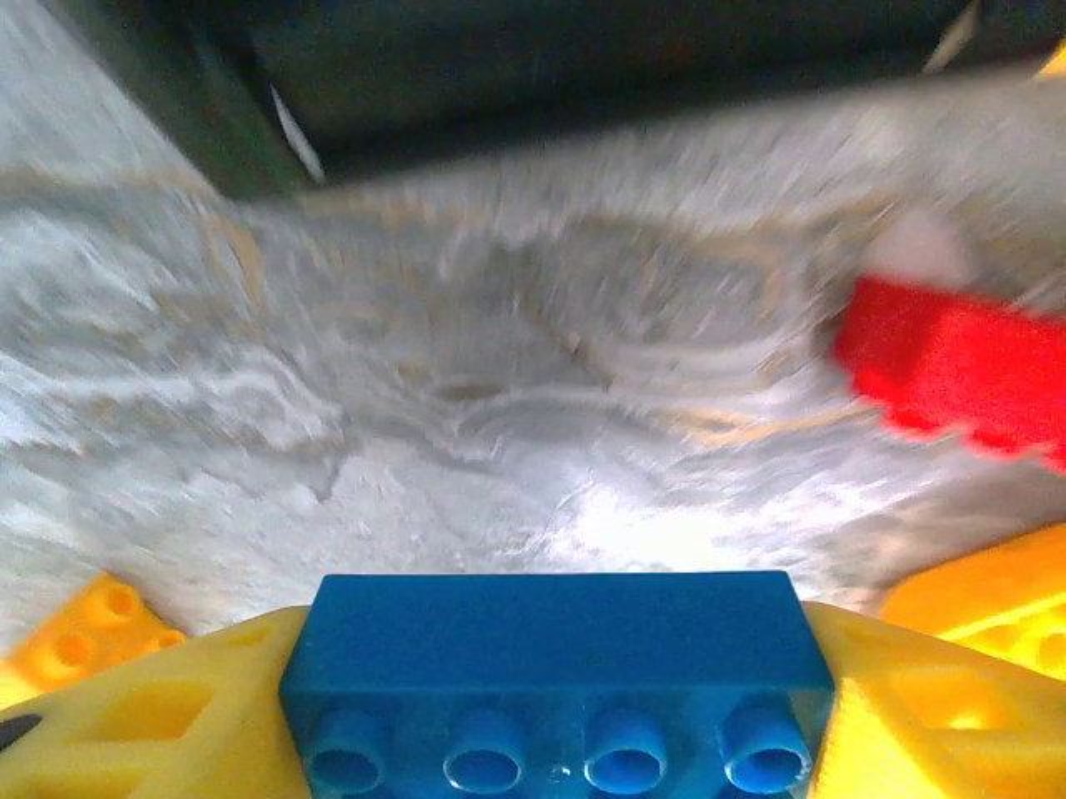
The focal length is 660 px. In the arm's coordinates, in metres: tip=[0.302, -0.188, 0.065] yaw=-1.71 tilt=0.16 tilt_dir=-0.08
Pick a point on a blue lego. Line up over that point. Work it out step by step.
Blue lego: at (555, 666)
Where the gripper would land: (550, 646)
Offset right in the image: about 0.001 m
Offset up in the image: about 0.009 m (measured parallel to the ground, though from here the point appears below the landing spot)
Image right, in the arm's axes = (cos(yaw), sin(yaw)) = (cos(-1.71), sin(-1.71)) = (-0.139, -0.990)
Image up, in the arm's axes = (-sin(yaw), cos(yaw)) = (0.990, -0.139)
Move = offset right * image right + offset up * image up = 0.001 * (-0.139, -0.990) + 0.009 * (0.990, -0.139) = (0.009, -0.002) m
Goal = tip + move = (0.302, -0.188) + (0.009, -0.002) = (0.311, -0.190) m
Distance to move = sqrt(0.009^2 + (-0.002)^2) = 0.009 m
Lined up to begin with (within 0.02 m)? 0.009 < 0.02, so yes
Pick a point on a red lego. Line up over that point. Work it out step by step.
Red lego: at (950, 358)
Where the gripper would land: (550, 646)
Offset right in the image: about 0.064 m
Offset up in the image: about 0.036 m
Image right, in the arm's axes = (cos(yaw), sin(yaw)) = (cos(-1.71), sin(-1.71)) = (-0.139, -0.990)
Image up, in the arm's axes = (-sin(yaw), cos(yaw)) = (0.990, -0.139)
Move = offset right * image right + offset up * image up = 0.064 * (-0.139, -0.990) + 0.036 * (0.990, -0.139) = (0.027, -0.068) m
Goal = tip + move = (0.302, -0.188) + (0.027, -0.068) = (0.329, -0.256) m
Distance to move = sqrt(0.027^2 + (-0.068)^2) = 0.073 m
Lined up to begin with (within 0.02 m)? 0.073 >= 0.02, so no
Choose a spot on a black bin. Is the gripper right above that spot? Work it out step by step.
Black bin: at (550, 75)
Where the gripper would land: (550, 646)
Offset right in the image: about 0.000 m
Offset up in the image: about 0.077 m
Image right, in the arm's axes = (cos(yaw), sin(yaw)) = (cos(-1.71), sin(-1.71)) = (-0.139, -0.990)
Image up, in the arm's axes = (-sin(yaw), cos(yaw)) = (0.990, -0.139)
Move = offset right * image right + offset up * image up = 0.000 * (-0.139, -0.990) + 0.077 * (0.990, -0.139) = (0.076, -0.011) m
Goal = tip + move = (0.302, -0.188) + (0.076, -0.011) = (0.378, -0.199) m
Distance to move = sqrt(0.076^2 + (-0.011)^2) = 0.077 m
Lined up (within 0.02 m)? 0.077 >= 0.02, so no
